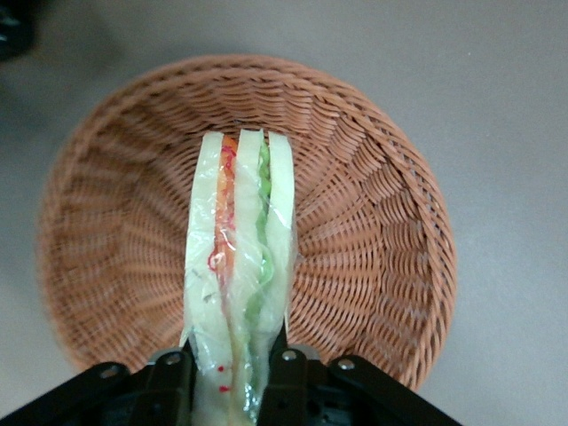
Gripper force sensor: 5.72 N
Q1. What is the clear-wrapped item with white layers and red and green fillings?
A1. A wrapped sandwich

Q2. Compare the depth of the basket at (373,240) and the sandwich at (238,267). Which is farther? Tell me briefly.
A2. The basket.

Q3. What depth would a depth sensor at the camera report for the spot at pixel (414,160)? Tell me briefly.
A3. Maybe 20.8 cm.

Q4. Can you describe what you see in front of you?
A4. A sandwich in clear wrapping is between my black gripper fingers, above a round brown woven basket. The basket sits on a plain grey surface, and there is a dark object in the top left corner.

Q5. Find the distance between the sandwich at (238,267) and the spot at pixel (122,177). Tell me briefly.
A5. Somewhere around 18.0 cm.

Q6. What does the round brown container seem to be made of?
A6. It seems to be made of woven wicker.

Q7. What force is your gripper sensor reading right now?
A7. 5.72 N

